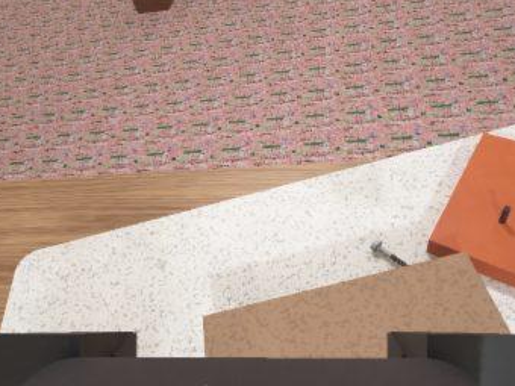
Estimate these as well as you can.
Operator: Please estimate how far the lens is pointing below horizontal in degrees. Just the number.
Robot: 48
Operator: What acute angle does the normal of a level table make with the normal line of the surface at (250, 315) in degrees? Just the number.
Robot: 0
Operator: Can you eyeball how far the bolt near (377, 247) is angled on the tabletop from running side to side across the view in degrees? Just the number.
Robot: 49
